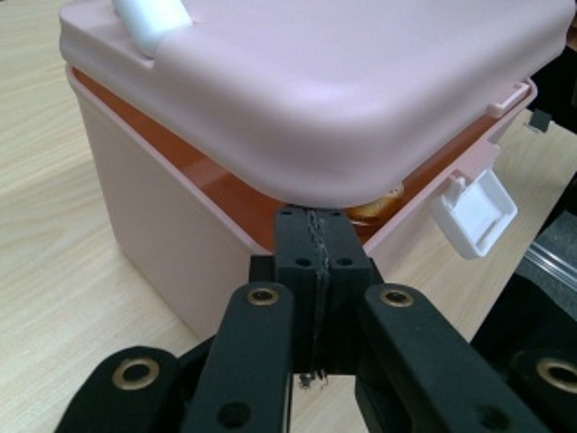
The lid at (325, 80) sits 0.095 m from the camera.
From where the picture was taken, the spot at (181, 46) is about 0.111 m away.
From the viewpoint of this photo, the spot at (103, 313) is 0.225 m away.
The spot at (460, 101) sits 0.132 m from the camera.
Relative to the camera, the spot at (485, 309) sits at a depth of 0.280 m.
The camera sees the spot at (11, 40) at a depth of 0.396 m.
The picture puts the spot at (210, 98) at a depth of 0.105 m.
